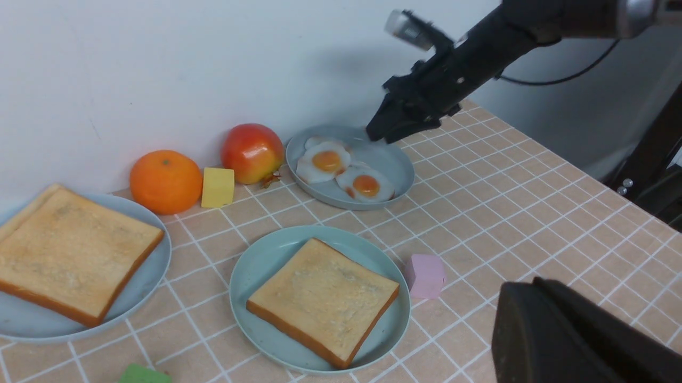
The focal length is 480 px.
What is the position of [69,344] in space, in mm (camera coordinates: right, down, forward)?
(-238, 128, 419)

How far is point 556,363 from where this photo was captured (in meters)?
0.09

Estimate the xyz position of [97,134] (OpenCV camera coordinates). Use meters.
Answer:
(-0.265, -0.068, 0.520)

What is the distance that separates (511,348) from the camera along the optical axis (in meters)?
0.10

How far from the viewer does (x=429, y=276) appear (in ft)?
1.69

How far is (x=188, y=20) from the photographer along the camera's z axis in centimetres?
50.7

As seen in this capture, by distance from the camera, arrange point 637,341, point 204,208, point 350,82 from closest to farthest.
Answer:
point 637,341 < point 204,208 < point 350,82

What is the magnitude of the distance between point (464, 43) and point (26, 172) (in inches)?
18.62

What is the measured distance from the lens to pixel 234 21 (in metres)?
0.54

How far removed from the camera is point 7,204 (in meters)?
0.50

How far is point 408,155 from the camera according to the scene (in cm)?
75.8

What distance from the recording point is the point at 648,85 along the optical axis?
1643mm

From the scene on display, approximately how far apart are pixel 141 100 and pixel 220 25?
0.391ft

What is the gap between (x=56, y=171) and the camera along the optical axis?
0.52m

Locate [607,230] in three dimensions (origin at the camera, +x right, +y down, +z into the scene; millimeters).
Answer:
(379, 47, 696)

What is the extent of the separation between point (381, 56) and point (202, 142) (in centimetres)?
29.9

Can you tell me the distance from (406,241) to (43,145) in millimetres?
413

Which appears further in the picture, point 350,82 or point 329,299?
point 350,82

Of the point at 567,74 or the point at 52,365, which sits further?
the point at 567,74

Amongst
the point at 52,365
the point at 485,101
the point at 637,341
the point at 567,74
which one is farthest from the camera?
the point at 567,74

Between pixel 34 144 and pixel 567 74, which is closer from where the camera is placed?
pixel 34 144

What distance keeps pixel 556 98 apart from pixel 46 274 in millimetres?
1195

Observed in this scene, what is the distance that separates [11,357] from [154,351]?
11.2 centimetres
